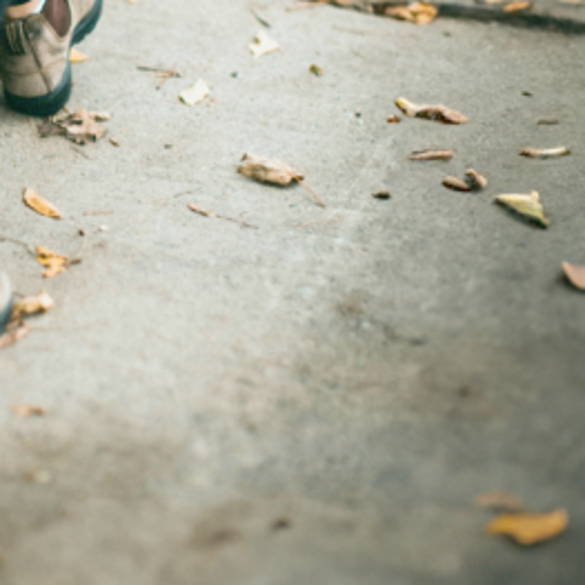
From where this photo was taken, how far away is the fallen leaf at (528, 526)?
In this image, the depth of the fallen leaf at (528, 526) is roughly 141 centimeters.
